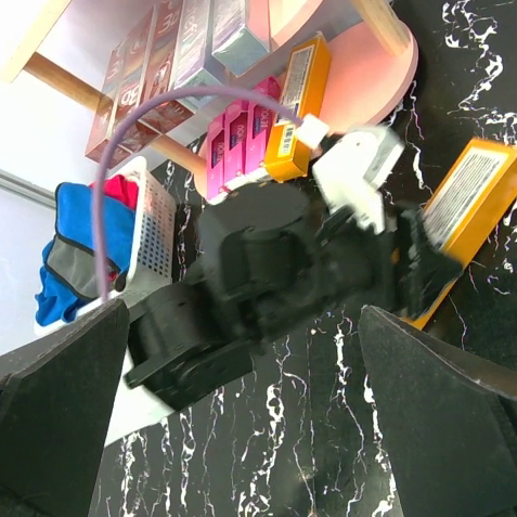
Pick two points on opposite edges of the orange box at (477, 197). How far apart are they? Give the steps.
Physical size ≈ 6.1 cm
Endpoints: (447, 176), (503, 215)
Size in the image = √((503 - 447)² + (215 - 176)²) = 68 px
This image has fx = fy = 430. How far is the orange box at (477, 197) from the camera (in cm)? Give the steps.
Distance = focal length · physical size / size in the image = 430 · 6.1 / 68 = 38.6 cm
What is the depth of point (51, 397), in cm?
9.4
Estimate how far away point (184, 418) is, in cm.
60.4
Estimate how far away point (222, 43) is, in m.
0.393
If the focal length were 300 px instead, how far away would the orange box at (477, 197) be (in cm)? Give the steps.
Distance = focal length · physical size / size in the image = 300 · 6.1 / 68 = 26.9 cm
